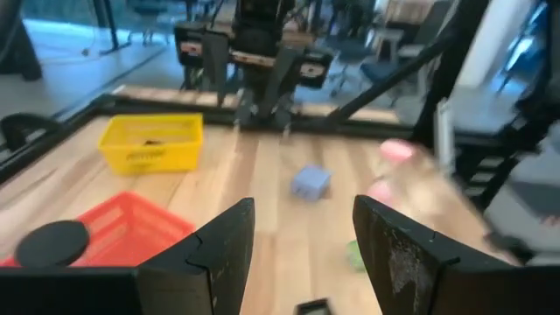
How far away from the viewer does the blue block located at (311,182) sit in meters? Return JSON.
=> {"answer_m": 0.440}
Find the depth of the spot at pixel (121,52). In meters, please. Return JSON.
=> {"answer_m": 3.850}
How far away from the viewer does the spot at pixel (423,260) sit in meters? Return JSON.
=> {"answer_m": 0.064}
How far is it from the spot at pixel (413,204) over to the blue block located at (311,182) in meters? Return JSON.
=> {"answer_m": 0.173}
